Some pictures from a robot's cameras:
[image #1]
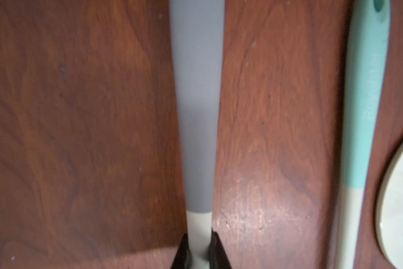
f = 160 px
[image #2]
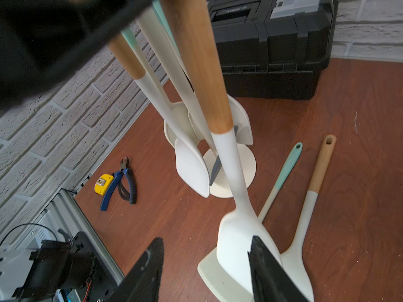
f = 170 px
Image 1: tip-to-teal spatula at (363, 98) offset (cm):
9.3 right; 7.0 up; 3.1 forward
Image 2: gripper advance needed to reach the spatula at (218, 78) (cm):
3.8
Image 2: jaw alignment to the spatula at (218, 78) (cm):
0.5 right; 7.8 up
